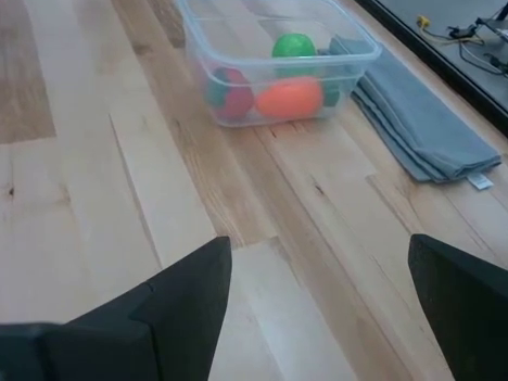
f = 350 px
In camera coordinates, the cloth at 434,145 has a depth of 38.3 cm.
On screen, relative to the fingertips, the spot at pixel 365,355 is lower.
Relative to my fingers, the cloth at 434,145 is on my right.
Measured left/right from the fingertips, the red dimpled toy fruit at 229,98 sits 6.1 cm to the left.
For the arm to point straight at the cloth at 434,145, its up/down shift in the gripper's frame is 3.5 cm down.
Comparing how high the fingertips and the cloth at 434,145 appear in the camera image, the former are lower.
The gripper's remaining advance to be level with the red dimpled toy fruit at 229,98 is 21.8 cm.
